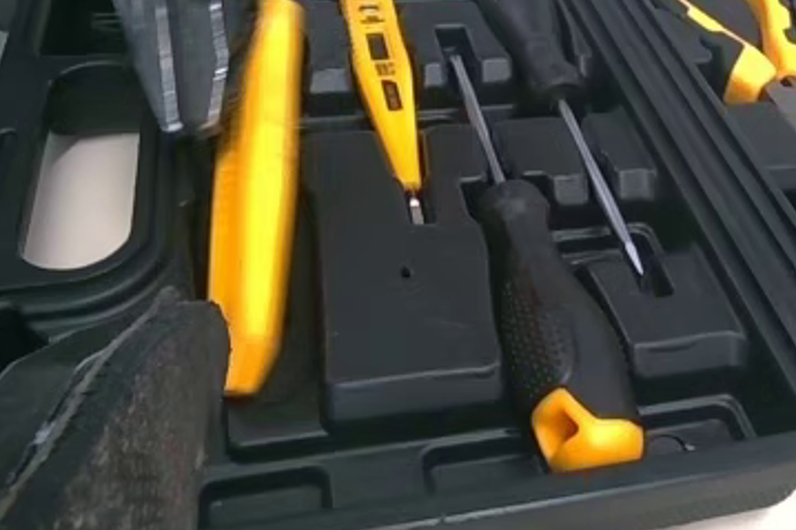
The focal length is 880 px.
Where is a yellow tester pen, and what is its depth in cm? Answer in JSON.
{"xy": [258, 156], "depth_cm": 21.3}
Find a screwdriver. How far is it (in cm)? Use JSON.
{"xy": [517, 3], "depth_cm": 28.8}
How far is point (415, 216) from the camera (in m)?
0.227
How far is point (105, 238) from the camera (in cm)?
22.6
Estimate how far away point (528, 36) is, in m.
0.276
